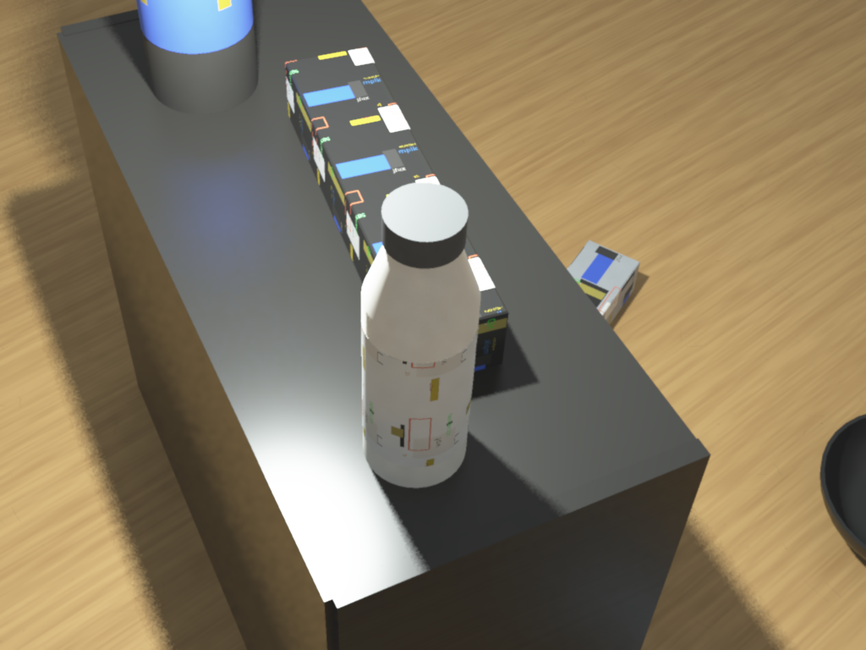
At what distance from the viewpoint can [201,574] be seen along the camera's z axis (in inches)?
33.21

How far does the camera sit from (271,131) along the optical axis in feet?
2.146

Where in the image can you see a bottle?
[419,338]

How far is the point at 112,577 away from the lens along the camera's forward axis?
839 millimetres

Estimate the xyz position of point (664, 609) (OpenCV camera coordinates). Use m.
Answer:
(0.161, 0.198, 0.839)

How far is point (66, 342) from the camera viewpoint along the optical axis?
97.9 centimetres

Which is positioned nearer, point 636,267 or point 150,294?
point 150,294

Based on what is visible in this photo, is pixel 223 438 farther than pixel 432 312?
Yes

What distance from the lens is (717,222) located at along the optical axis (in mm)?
1103

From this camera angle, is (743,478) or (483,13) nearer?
(743,478)

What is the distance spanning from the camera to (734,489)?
0.908 m

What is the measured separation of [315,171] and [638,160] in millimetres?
595

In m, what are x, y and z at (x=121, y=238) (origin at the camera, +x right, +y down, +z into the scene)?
(-0.188, -0.052, 0.729)

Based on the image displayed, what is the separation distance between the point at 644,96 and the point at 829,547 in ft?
1.734

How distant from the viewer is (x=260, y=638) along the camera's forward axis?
2.331 feet

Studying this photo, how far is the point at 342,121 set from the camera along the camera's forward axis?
1.985ft

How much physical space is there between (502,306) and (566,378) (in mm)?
49

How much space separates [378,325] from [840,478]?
0.575 m
